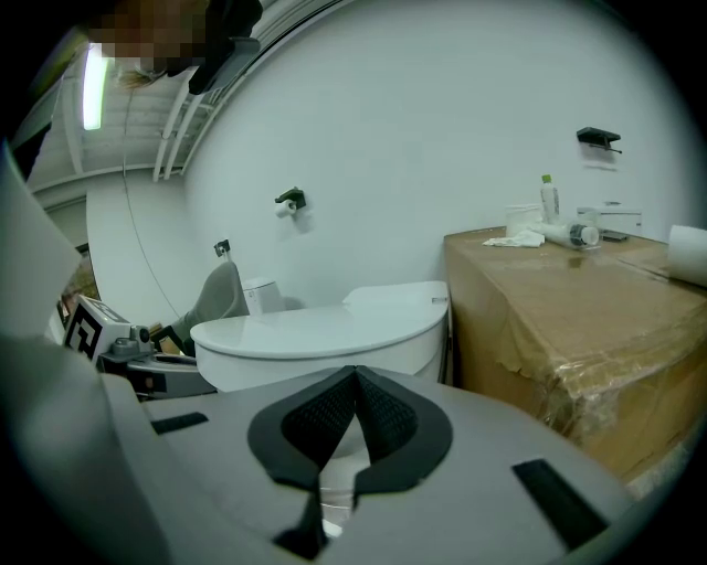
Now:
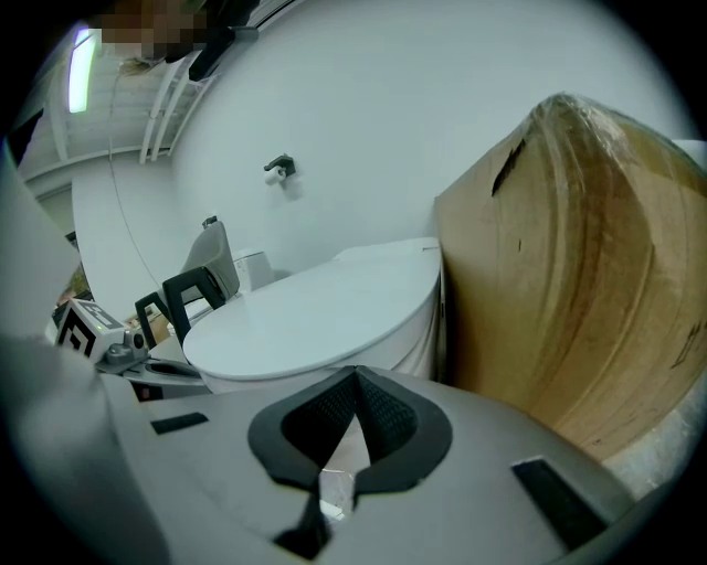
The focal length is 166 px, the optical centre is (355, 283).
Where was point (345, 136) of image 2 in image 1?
[355, 172]
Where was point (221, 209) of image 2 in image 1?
[233, 233]
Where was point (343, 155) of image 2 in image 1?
[353, 192]
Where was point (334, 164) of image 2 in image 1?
[344, 201]
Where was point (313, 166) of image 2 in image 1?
[322, 198]
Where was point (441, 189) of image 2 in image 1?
[451, 228]
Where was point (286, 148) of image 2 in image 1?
[297, 181]
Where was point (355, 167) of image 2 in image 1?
[365, 204]
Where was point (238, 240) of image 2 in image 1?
[249, 269]
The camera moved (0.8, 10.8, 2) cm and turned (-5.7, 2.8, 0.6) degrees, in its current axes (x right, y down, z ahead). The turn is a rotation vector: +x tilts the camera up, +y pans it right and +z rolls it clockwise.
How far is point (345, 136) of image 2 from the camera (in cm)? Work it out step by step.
In image 1: (355, 172)
Lens distortion: too large to triangulate
Estimated depth ≈ 68.5 cm
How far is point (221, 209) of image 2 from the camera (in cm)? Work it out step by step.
In image 1: (233, 233)
Lens distortion: too large to triangulate
Estimated depth ≈ 121.8 cm
